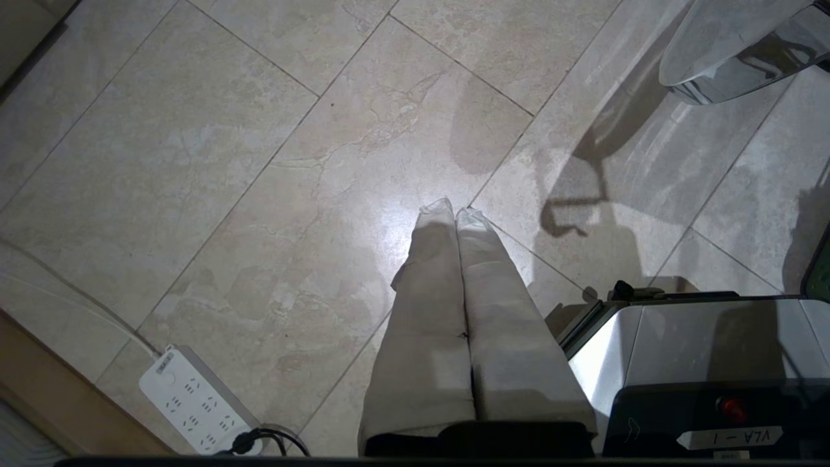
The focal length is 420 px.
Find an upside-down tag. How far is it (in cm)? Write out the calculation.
Position in the image: (729, 437)
Opposite edges: (679, 442), (780, 435)
Size in pixels = sqrt((780 - 679)**2 + (442 - 435)**2) = 101 px
Physical size ~ 11.4 cm
Distance from the camera = focal length * physical size / size in pixels = 420 * 11.4 / 101 = 47.4 cm
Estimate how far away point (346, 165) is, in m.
0.755
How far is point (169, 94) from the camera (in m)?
0.771
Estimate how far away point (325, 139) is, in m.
0.760
